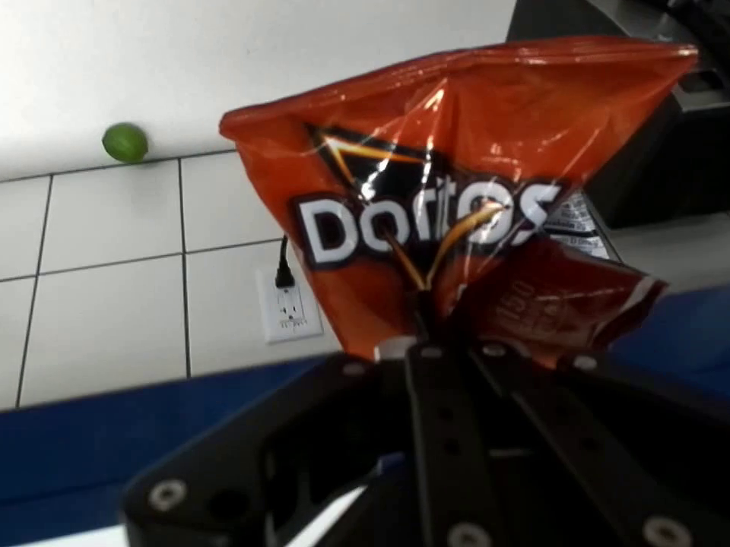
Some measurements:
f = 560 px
Operator: Next, the distance between the red chip packet at (455, 174) and pixel (537, 370). In centimeters, please.
Robot: Pixel (537, 370) lies at a distance from the red chip packet at (455, 174) of about 5.2 cm.
Operator: Check which of the red chip packet at (455, 174) and pixel (93, 114) is farther from the camera.
Robot: When the red chip packet at (455, 174) and pixel (93, 114) are compared by camera distance, the farther is pixel (93, 114).
Operator: Distance between pixel (438, 220) and pixel (9, 54) please
In centimeters, please.
Robot: The distance of pixel (438, 220) from pixel (9, 54) is about 78.6 cm.
Operator: camera to pixel (1, 471) distance pls
In centimeters, please.
Robot: The distance between the lens and pixel (1, 471) is 27.0 cm.
Operator: Estimate the camera's range to pixel (112, 210). In centimeters, please.
Robot: The distance from the camera to pixel (112, 210) comes out to 80.9 cm.
